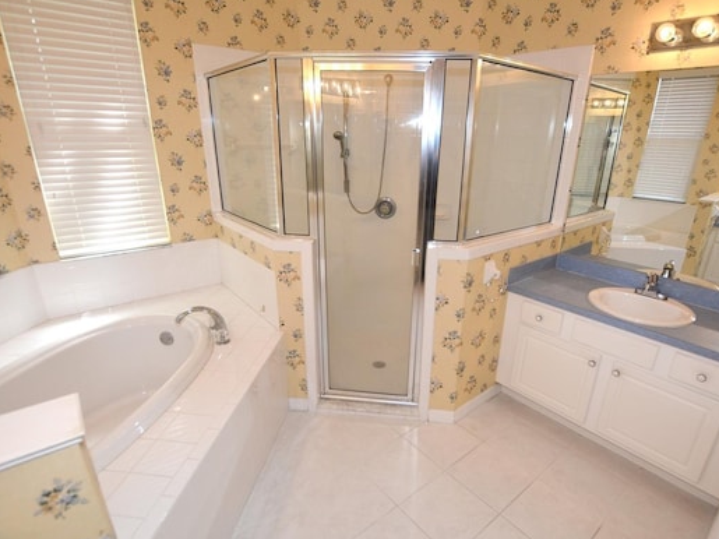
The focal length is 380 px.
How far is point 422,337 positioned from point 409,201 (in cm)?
82

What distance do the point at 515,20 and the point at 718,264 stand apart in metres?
1.68

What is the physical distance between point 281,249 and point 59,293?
1319 millimetres

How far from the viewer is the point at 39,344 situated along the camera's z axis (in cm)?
194

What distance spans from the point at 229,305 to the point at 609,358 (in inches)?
83.3

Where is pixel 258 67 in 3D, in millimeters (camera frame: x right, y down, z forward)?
(-494, -1002, 1932)

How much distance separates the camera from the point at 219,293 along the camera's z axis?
2.56 metres

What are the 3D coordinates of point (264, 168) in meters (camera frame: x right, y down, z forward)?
(-0.52, -0.56, 2.14)

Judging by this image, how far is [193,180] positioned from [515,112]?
1974 millimetres

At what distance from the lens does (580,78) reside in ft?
6.48

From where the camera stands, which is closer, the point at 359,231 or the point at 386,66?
the point at 386,66

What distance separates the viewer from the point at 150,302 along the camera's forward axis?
243cm

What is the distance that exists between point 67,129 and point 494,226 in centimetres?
232

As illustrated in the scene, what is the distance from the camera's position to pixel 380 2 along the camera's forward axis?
2.33 metres

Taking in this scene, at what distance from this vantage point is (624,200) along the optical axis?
201 cm

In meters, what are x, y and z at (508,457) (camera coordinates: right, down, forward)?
(0.77, 0.96, 1.88)

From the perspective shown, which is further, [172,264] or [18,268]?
[172,264]

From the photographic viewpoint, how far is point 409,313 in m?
2.18

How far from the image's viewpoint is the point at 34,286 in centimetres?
211

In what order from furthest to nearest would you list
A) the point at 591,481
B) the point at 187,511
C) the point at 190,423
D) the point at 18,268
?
1. the point at 18,268
2. the point at 591,481
3. the point at 190,423
4. the point at 187,511

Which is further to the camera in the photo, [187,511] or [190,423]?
[190,423]

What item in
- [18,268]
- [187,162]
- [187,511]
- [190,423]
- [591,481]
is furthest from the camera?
[187,162]

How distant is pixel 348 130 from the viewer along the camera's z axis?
2.29 metres
